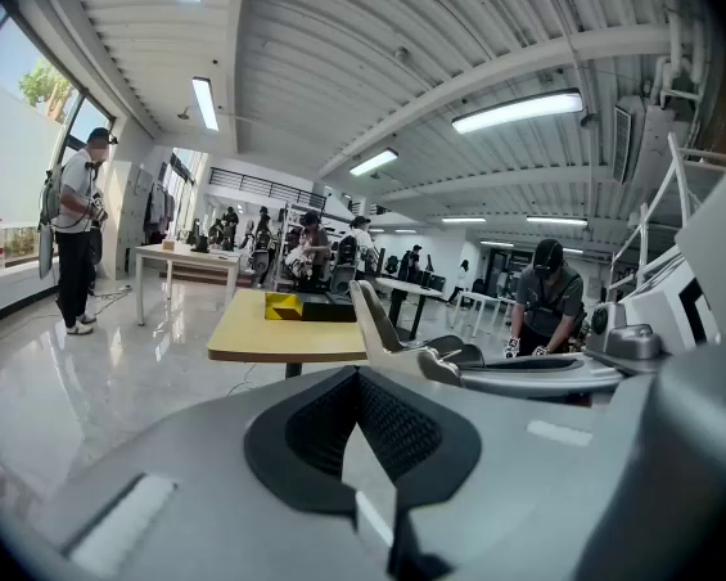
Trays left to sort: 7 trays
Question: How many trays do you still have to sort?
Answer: There are 7 trays left to sort.

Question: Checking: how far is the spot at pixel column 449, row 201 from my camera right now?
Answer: The z-distance from the camera to the spot at pixel column 449, row 201 is 7.48m.

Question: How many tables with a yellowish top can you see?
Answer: There is one table with a yellowish top.

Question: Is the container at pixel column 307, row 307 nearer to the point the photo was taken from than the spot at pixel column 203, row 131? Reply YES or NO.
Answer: YES

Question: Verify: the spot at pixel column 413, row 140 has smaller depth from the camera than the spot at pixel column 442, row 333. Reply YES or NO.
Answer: YES

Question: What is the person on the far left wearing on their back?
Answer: A backpack

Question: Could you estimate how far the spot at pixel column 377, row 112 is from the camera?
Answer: The estimated depth of the spot at pixel column 377, row 112 from the camera is 3.25m.

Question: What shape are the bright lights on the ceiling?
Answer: Long and rectangular

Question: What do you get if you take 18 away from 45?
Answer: Taking 18 away from 45 leaves 27.

